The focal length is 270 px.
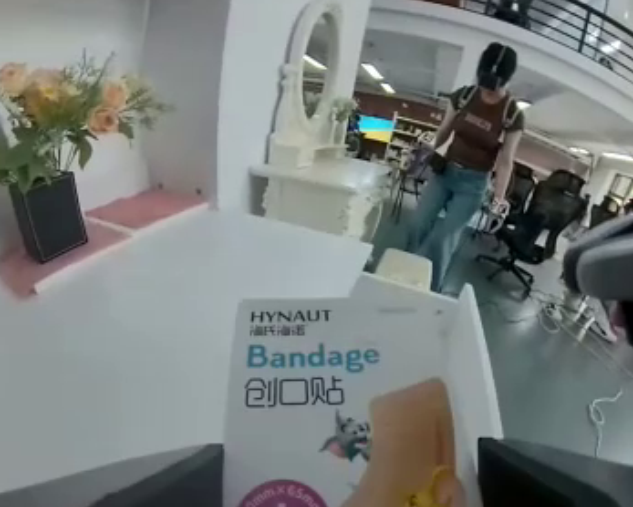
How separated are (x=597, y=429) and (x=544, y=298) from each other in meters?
1.545

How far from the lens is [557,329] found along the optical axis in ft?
5.499

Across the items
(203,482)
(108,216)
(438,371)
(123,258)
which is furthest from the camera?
(108,216)

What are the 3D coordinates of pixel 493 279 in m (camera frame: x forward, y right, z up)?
(2.295, 1.679, -0.192)

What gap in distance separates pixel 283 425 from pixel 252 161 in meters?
1.209

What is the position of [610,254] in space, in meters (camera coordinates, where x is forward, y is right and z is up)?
(0.083, 0.127, 0.008)

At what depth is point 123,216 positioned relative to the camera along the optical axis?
53.2cm

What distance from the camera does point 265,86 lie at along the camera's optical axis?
108.4 centimetres

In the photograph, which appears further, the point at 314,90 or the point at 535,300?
the point at 535,300

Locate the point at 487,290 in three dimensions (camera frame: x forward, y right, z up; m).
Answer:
(2.087, 1.479, -0.273)

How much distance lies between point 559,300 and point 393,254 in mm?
2218

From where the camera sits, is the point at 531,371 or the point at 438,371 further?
the point at 531,371

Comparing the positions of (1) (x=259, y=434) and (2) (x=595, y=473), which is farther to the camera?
(1) (x=259, y=434)

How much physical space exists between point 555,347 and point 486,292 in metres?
0.730

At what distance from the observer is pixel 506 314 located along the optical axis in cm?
178.1

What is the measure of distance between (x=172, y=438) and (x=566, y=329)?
2.719m

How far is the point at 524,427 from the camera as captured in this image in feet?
2.971

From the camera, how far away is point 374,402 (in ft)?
0.266

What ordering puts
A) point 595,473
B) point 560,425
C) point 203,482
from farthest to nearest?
point 560,425, point 203,482, point 595,473

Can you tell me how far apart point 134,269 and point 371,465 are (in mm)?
438

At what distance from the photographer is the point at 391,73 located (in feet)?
14.659

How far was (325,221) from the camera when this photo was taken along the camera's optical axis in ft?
3.768

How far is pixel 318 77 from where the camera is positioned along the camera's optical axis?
158.6cm
